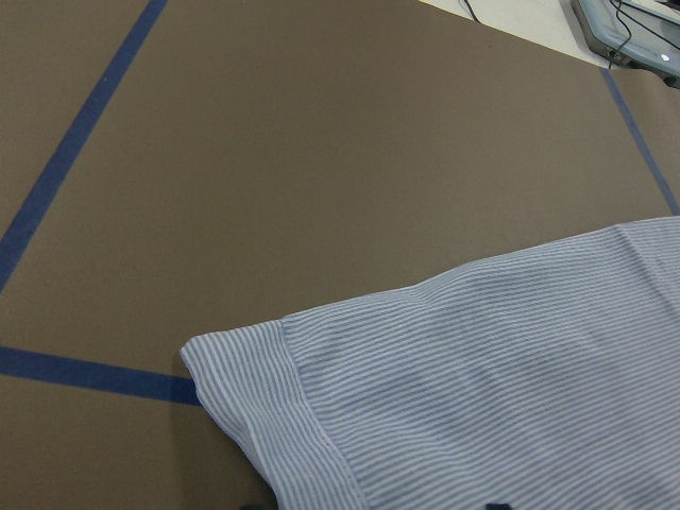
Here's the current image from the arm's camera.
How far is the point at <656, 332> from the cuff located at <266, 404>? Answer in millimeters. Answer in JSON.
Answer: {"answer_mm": 231}
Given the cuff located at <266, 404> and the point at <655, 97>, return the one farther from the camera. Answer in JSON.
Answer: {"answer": "point at <655, 97>"}
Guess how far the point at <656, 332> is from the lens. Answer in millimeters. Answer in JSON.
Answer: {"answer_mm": 283}
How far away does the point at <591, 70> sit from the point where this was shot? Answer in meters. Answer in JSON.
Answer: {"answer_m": 0.484}
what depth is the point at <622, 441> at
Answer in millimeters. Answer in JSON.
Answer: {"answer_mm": 232}
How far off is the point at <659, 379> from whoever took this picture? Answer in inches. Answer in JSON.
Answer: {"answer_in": 10.4}
